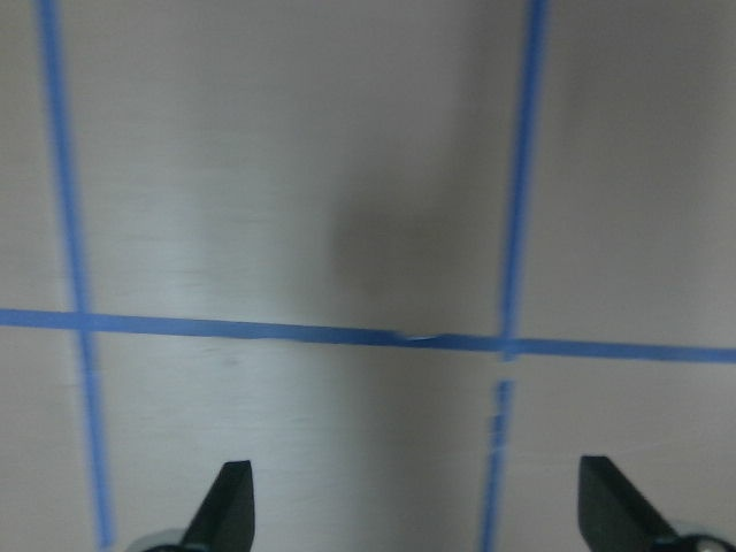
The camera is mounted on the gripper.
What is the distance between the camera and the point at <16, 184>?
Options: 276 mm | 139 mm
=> 276 mm
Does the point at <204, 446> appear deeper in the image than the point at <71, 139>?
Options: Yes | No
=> Yes
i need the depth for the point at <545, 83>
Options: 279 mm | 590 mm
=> 279 mm
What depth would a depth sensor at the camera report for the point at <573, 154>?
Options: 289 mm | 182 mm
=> 289 mm
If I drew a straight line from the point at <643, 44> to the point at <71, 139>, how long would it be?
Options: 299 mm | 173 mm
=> 299 mm
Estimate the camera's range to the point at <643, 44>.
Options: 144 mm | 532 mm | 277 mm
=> 277 mm
